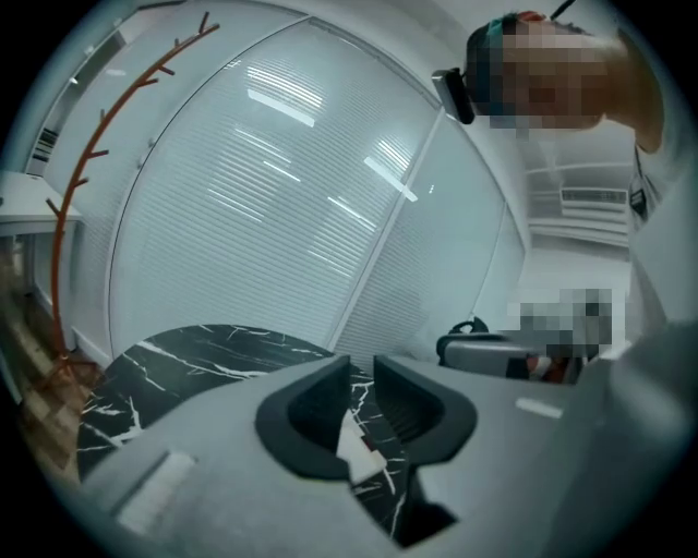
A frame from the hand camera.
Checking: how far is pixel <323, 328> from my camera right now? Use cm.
76.6 centimeters.
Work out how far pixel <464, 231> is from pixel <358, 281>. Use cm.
90.4 centimeters.
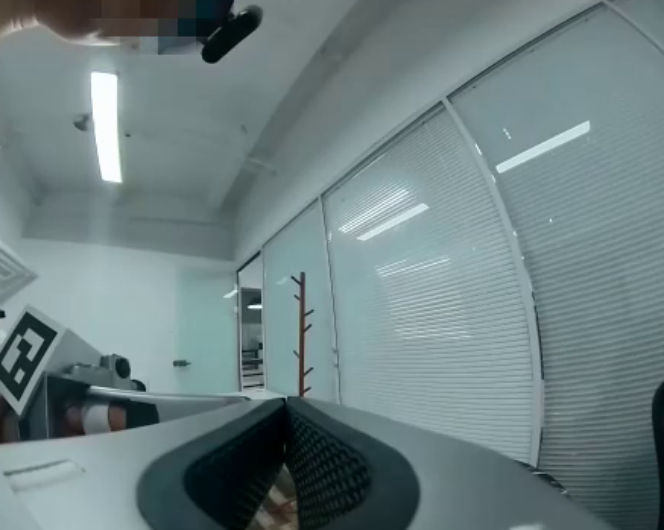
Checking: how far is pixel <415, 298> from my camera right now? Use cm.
122.4 centimeters.
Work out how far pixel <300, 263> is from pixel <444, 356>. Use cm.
147.1 centimeters.
